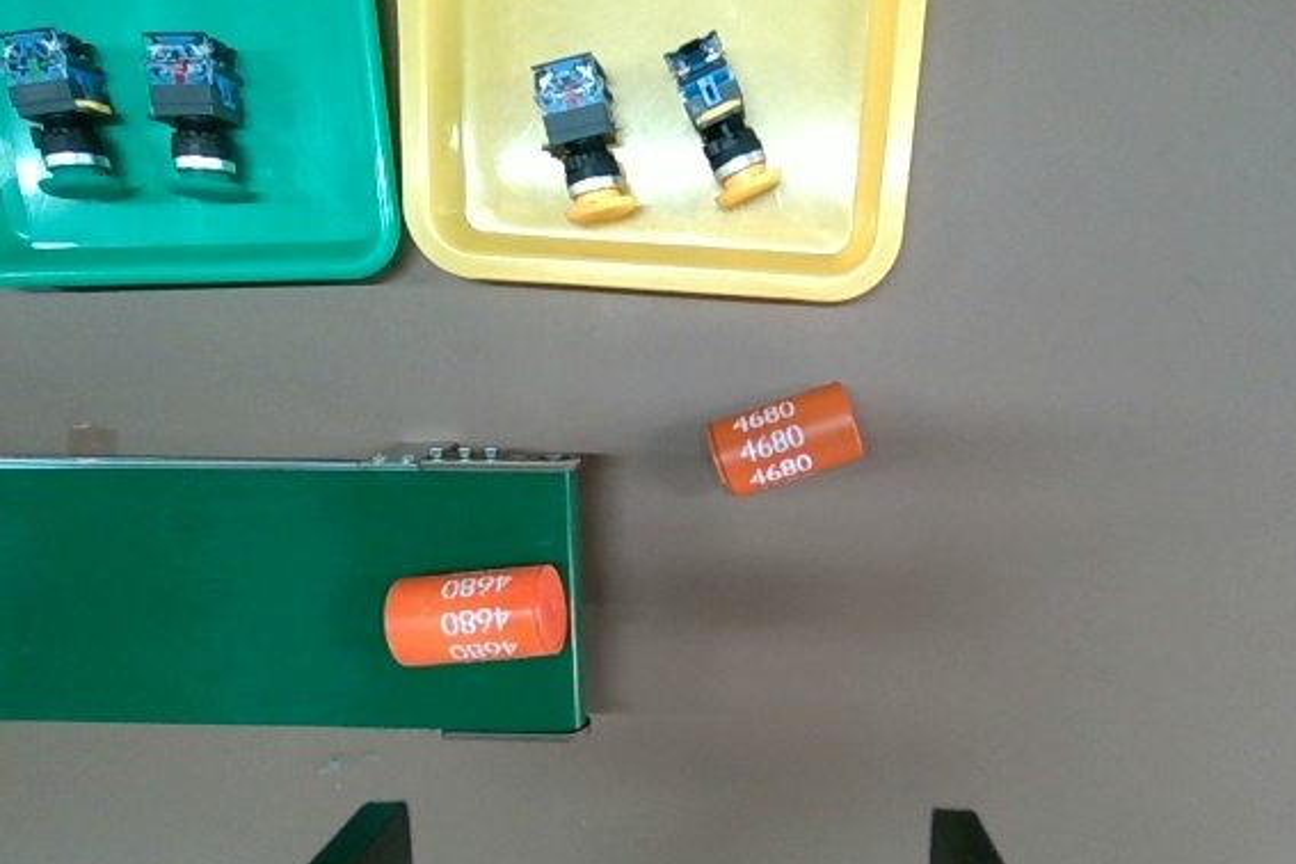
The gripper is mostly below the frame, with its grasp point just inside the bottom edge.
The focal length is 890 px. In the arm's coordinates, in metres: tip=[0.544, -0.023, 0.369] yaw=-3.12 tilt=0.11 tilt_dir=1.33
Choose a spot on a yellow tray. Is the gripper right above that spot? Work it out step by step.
Yellow tray: pixel (819, 30)
Where the gripper would land: (729, 482)
Gap right in the picture ≈ 0.049 m
Gap up in the picture ≈ 0.240 m
Picture right, in the arm's axes = (cos(yaw), sin(yaw)) = (cos(-3.12), sin(-3.12)) = (-1.000, -0.022)
Picture up, in the arm's axes = (-sin(yaw), cos(yaw)) = (0.022, -1.000)
Move = gap right × picture right + gap up × picture up = 0.049 × (-1.000, -0.022) + 0.240 × (0.022, -1.000) = (-0.044, -0.241) m
Goal = tip + move = (0.544, -0.023) + (-0.044, -0.241) = (0.500, -0.264) m
Distance to move = √((-0.044)² + (-0.241)²) = 0.245 m
Lined up (within 0.02 m)? 0.245 ≥ 0.02, so no
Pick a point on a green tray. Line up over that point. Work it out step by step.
Green tray: pixel (179, 590)
Where the gripper would land: (729, 482)
Gap right in the picture ≈ -0.301 m
Gap up in the picture ≈ -0.053 m
Picture right, in the arm's axes = (cos(yaw), sin(yaw)) = (cos(-3.12), sin(-3.12)) = (-1.000, -0.022)
Picture up, in the arm's axes = (-sin(yaw), cos(yaw)) = (0.022, -1.000)
Move = gap right × picture right + gap up × picture up = -0.301 × (-1.000, -0.022) + (-0.053) × (0.022, -1.000) = (0.300, 0.060) m
Goal = tip + move = (0.544, -0.023) + (0.300, 0.060) = (0.844, 0.037) m
Distance to move = √(0.300² + 0.060²) = 0.306 m
Lined up already (within 0.02 m)? 0.306 ≥ 0.02, so no
